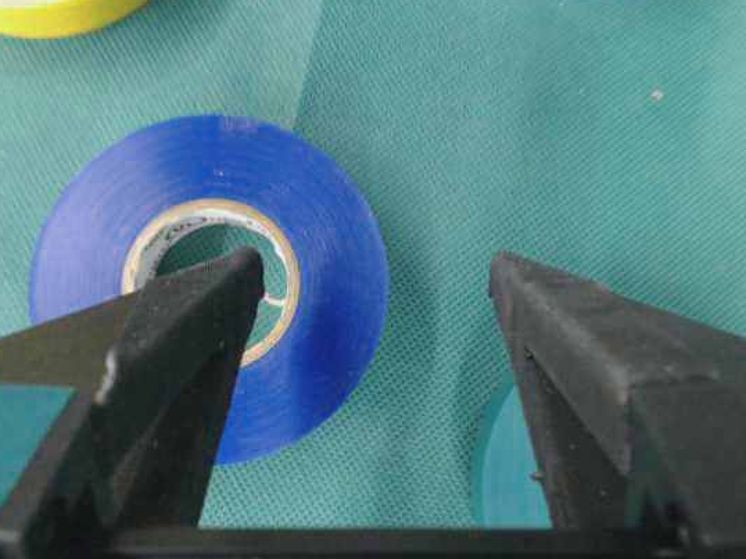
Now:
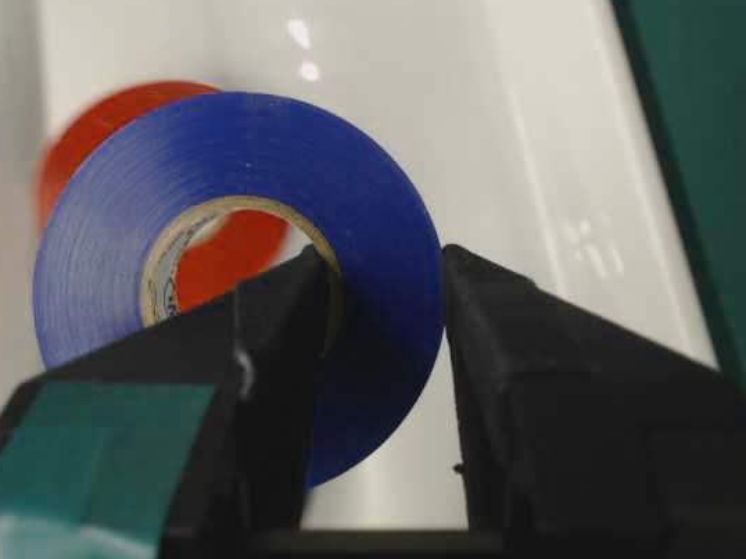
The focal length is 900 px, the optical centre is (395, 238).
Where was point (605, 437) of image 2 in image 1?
on the gripper
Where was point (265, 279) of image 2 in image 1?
on the gripper
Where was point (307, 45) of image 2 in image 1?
out of view
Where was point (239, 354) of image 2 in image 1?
on the gripper
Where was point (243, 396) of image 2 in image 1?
on the gripper
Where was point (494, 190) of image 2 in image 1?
out of view
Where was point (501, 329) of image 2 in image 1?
on the gripper
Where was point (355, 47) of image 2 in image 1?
out of view
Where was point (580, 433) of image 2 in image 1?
on the gripper
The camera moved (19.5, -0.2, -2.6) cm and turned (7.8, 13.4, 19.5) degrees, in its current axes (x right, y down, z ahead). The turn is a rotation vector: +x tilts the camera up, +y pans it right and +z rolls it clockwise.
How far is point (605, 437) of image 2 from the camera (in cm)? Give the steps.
In image 1: it moves with the camera, so can't triangulate
Depth ~ 7.9 cm
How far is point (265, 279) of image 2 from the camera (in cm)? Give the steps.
In image 1: it moves with the camera, so can't triangulate
Depth ~ 12.9 cm
